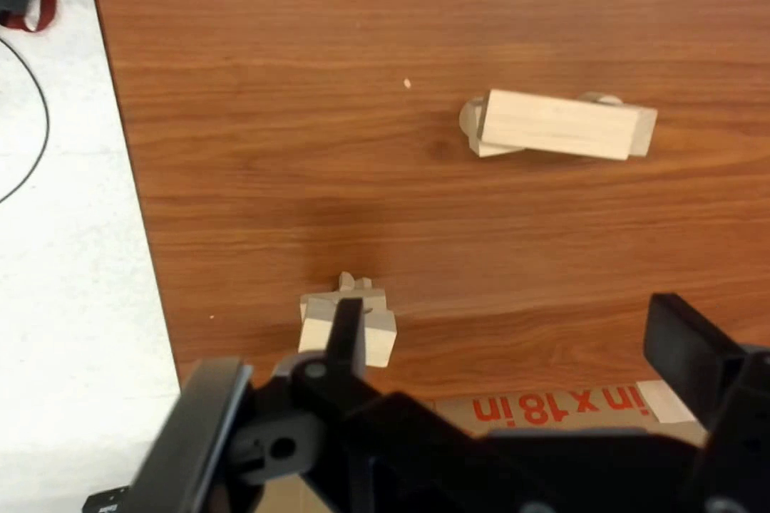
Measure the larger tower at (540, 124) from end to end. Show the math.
Physical size ≈ 12.3 cm
Endpoints: (459, 122), (654, 127)
Apparent size = √((654 - 459)² + (127 - 122)²) = 195 px
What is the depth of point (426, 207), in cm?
38.5
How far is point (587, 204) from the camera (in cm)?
39.6
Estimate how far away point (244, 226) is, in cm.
37.6
